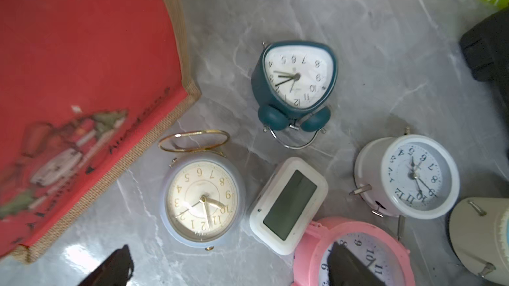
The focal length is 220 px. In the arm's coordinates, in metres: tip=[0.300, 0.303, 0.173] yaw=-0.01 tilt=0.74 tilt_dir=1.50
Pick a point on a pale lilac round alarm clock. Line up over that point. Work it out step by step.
Pale lilac round alarm clock: pixel (202, 201)
Where the gripper would land: (218, 229)
Error right in the image ≈ -0.016 m
Error up in the image ≈ 0.024 m
Image right, in the arm's axes = (cos(yaw), sin(yaw)) = (cos(-0.01), sin(-0.01)) = (1.000, -0.010)
Image up, in the arm's axes = (-sin(yaw), cos(yaw)) = (0.010, 1.000)
Move = error right × image right + error up × image up = -0.016 × (1.000, -0.010) + 0.024 × (0.010, 1.000) = (-0.016, 0.024) m
Target = tip + move = (0.300, 0.303) + (-0.016, 0.024) = (0.284, 0.327) m
Length of the move = √((-0.016)² + 0.024²) = 0.029 m
Already lined up (within 0.02 m)? 0.029 ≥ 0.02, so no
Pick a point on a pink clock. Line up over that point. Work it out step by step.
Pink clock: pixel (306, 256)
Where the gripper would land: (218, 229)
Error right in the image ≈ 0.088 m
Error up in the image ≈ -0.024 m
Image right, in the arm's axes = (cos(yaw), sin(yaw)) = (cos(-0.01), sin(-0.01)) = (1.000, -0.010)
Image up, in the arm's axes = (-sin(yaw), cos(yaw)) = (0.010, 1.000)
Move = error right × image right + error up × image up = 0.088 × (1.000, -0.010) + (-0.024) × (0.010, 1.000) = (0.088, -0.025) m
Target = tip + move = (0.300, 0.303) + (0.088, -0.025) = (0.388, 0.278) m
Length of the move = √(0.088² + (-0.025)²) = 0.091 m
Already lined up (within 0.02 m)? 0.091 ≥ 0.02, so no
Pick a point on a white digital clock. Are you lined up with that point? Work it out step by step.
White digital clock: pixel (287, 205)
Where the gripper would land: (218, 229)
Error right in the image ≈ 0.072 m
Error up in the image ≈ 0.021 m
Image right, in the arm's axes = (cos(yaw), sin(yaw)) = (cos(-0.01), sin(-0.01)) = (1.000, -0.010)
Image up, in the arm's axes = (-sin(yaw), cos(yaw)) = (0.010, 1.000)
Move = error right × image right + error up × image up = 0.072 × (1.000, -0.010) + 0.021 × (0.010, 1.000) = (0.072, 0.020) m
Target = tip + move = (0.300, 0.303) + (0.072, 0.020) = (0.372, 0.323) m
Length of the move = √(0.072² + 0.020²) = 0.075 m
Lined up (within 0.02 m)? 0.075 ≥ 0.02, so no
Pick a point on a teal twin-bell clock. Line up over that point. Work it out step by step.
Teal twin-bell clock: pixel (295, 80)
Where the gripper would land: (218, 229)
Error right in the image ≈ 0.083 m
Error up in the image ≈ 0.147 m
Image right, in the arm's axes = (cos(yaw), sin(yaw)) = (cos(-0.01), sin(-0.01)) = (1.000, -0.010)
Image up, in the arm's axes = (-sin(yaw), cos(yaw)) = (0.010, 1.000)
Move = error right × image right + error up × image up = 0.083 × (1.000, -0.010) + 0.147 × (0.010, 1.000) = (0.084, 0.146) m
Target = tip + move = (0.300, 0.303) + (0.084, 0.146) = (0.384, 0.449) m
Length of the move = √(0.084² + 0.146²) = 0.168 m
Already lined up (within 0.02 m)? 0.168 ≥ 0.02, so no
